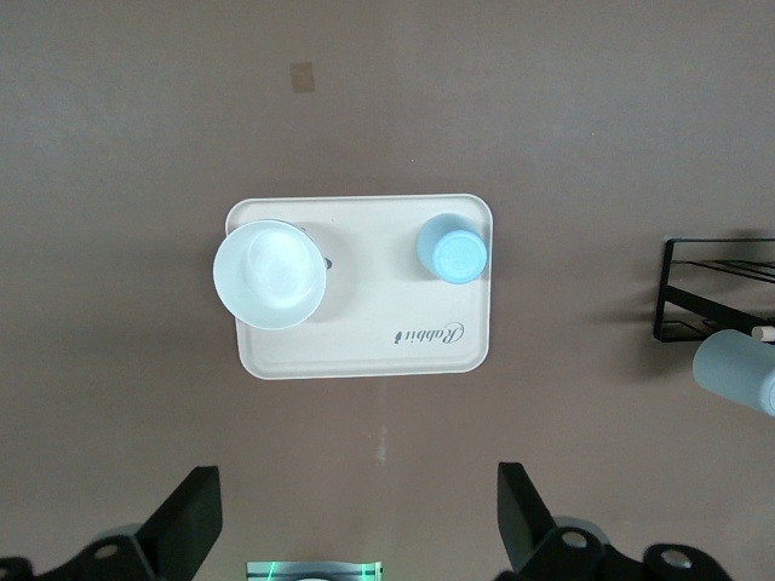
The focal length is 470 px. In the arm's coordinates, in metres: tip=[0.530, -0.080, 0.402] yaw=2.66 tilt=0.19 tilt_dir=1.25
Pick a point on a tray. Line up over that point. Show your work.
Tray: pixel (389, 320)
Where the gripper would land: (371, 255)
Error right in the image ~ 0.020 m
Error up in the image ~ -0.081 m
Image right, in the arm's axes = (cos(yaw), sin(yaw)) = (cos(2.66), sin(2.66)) = (-0.886, 0.463)
Image up, in the arm's axes = (-sin(yaw), cos(yaw)) = (-0.463, -0.886)
Move = error right * image right + error up * image up = 0.020 * (-0.886, 0.463) + (-0.081) * (-0.463, -0.886) = (0.020, 0.081) m
New position = tip + move = (0.530, -0.080) + (0.020, 0.081) = (0.550, 0.001) m
Length of the move = sqrt(0.020**2 + 0.081**2) = 0.083 m
Already lined up (within 0.02 m)? 0.083 >= 0.02, so no
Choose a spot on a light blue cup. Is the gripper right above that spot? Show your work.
Light blue cup: pixel (451, 247)
Where the gripper would land: (371, 255)
Error right in the image ~ 0.080 m
Error up in the image ~ 0.024 m
Image right, in the arm's axes = (cos(yaw), sin(yaw)) = (cos(2.66), sin(2.66)) = (-0.886, 0.463)
Image up, in the arm's axes = (-sin(yaw), cos(yaw)) = (-0.463, -0.886)
Move = error right * image right + error up * image up = 0.080 * (-0.886, 0.463) + 0.024 * (-0.463, -0.886) = (-0.082, 0.016) m
New position = tip + move = (0.530, -0.080) + (-0.082, 0.016) = (0.448, -0.064) m
Length of the move = sqrt((-0.082)**2 + 0.016**2) = 0.084 m
Lined up (within 0.02 m)? 0.084 >= 0.02, so no
